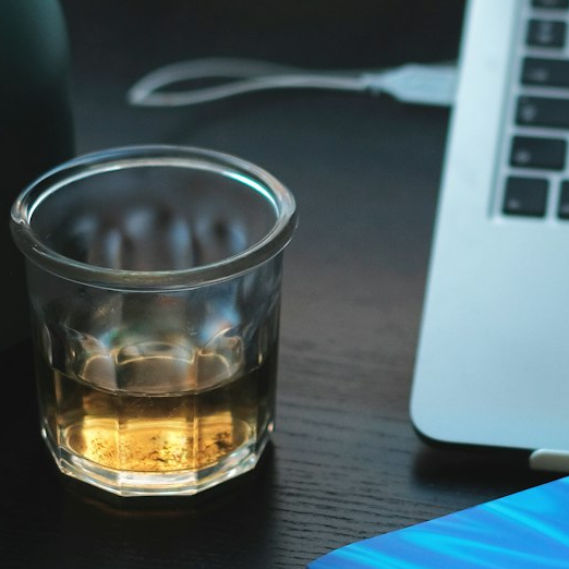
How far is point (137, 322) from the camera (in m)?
0.556
